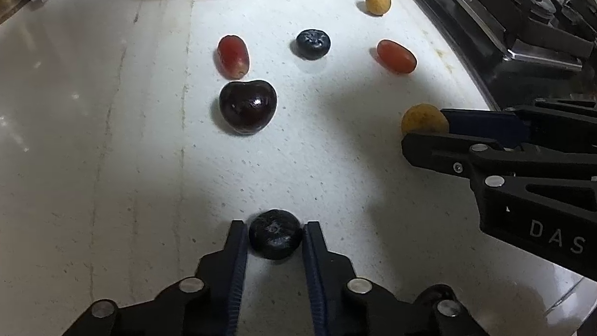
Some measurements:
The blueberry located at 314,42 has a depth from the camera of 0.176 meters.
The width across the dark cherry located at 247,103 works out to 0.027 meters.
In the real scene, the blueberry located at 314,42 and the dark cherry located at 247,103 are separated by 0.069 meters, point to point.
